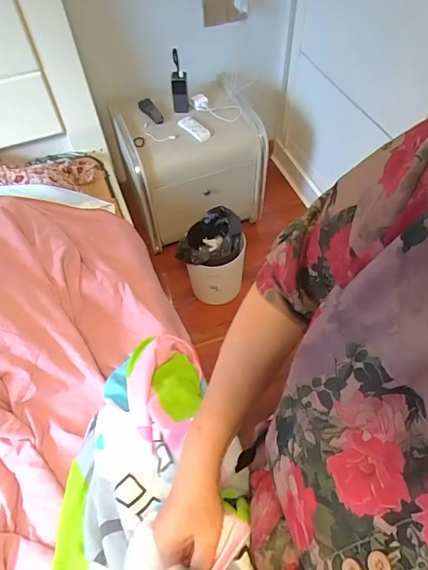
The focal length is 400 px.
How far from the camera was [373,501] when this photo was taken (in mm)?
218

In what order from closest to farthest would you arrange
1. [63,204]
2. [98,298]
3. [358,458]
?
[358,458] < [98,298] < [63,204]

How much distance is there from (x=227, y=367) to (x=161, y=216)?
50.30 inches

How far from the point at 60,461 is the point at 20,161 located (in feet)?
3.732

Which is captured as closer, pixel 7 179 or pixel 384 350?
pixel 384 350

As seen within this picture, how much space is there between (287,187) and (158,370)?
65.34 inches

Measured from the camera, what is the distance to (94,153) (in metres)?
1.517

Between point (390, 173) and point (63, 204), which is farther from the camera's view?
point (63, 204)

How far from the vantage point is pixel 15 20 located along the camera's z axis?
123.3 cm

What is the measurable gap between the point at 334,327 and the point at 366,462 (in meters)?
0.079

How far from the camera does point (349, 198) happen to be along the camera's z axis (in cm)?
31.6

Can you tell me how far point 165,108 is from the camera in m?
1.647

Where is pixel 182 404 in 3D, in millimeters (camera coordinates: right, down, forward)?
(-58, 221, 735)

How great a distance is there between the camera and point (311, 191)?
7.621ft

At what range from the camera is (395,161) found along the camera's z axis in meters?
0.269

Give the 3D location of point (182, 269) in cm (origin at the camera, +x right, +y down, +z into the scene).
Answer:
(-12.5, -6.3, 159.1)

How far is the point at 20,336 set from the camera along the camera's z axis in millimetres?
848

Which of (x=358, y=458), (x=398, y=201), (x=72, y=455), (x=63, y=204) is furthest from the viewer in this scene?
(x=63, y=204)

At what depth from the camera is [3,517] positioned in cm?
77.4

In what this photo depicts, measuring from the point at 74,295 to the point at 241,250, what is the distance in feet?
1.910

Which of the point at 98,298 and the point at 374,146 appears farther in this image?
the point at 374,146

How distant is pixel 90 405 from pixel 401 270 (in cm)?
81.0

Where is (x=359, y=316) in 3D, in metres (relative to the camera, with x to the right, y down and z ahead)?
(0.088, 0.019, 0.241)
